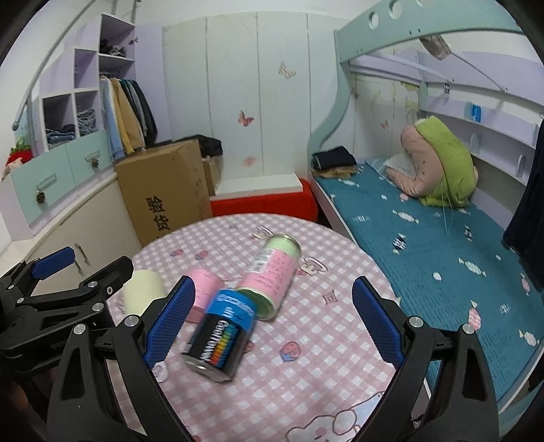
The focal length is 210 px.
deeper of the spot at pixel (254, 90) and the spot at pixel (219, 254):
the spot at pixel (254, 90)
deeper of the spot at pixel (220, 336) and the spot at pixel (324, 157):
the spot at pixel (324, 157)
the spot at pixel (212, 87) distance to camera:
4.4 ft
